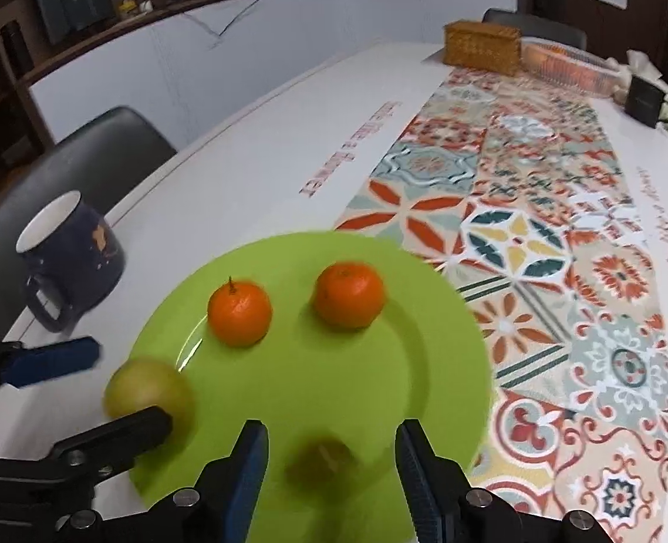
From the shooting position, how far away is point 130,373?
0.479 feet

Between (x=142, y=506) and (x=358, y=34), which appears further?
(x=358, y=34)

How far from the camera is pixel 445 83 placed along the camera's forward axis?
22.57 inches

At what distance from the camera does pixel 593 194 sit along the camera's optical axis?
0.314m

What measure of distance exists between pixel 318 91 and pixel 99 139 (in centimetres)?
36.6

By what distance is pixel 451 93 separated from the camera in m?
0.529

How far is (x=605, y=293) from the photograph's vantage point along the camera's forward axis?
0.733 feet

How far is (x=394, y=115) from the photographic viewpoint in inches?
18.31

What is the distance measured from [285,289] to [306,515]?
5.81 inches

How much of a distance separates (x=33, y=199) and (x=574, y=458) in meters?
0.597

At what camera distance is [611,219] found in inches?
11.16

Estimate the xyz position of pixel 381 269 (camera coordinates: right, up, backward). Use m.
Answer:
(0.031, 0.001, -0.237)

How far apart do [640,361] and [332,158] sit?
1.147 ft

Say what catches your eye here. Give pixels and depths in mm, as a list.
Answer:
- big yellow-green pear (144, 389): 144 mm
- green plate (384, 351): 206 mm
- dark blue mug (67, 257): 238 mm

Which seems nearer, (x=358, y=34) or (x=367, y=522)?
(x=367, y=522)

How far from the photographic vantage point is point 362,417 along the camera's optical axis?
180 mm

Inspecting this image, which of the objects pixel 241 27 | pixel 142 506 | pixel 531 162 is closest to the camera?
pixel 142 506

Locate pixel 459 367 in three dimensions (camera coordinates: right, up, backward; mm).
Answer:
(68, -50, -181)
